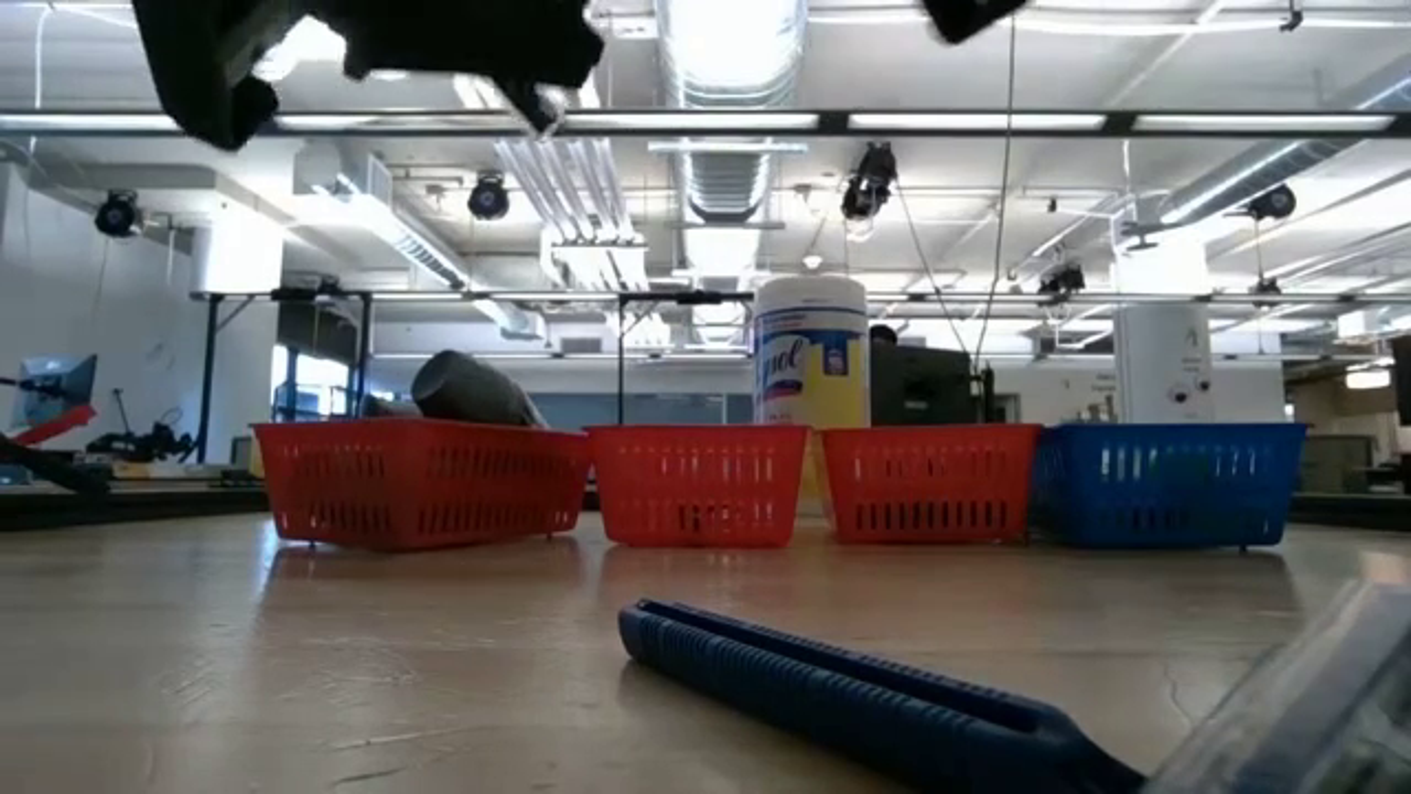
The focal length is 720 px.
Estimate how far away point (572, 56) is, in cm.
25.0
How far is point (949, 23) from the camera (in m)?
0.31
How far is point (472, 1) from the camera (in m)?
0.23
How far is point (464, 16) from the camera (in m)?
0.24
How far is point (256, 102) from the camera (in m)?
0.22
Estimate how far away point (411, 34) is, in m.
0.24
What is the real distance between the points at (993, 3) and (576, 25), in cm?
16.3
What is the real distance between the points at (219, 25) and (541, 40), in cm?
9.8
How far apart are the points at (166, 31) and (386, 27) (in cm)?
7.5
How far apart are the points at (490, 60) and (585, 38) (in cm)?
3.5
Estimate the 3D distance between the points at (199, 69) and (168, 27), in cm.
1.1
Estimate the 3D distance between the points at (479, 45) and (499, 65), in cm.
0.9
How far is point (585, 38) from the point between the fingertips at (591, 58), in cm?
0.7
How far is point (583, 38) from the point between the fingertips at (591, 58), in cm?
0.8
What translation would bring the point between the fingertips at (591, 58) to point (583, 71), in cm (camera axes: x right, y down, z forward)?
-0.2, 0.7, -0.4
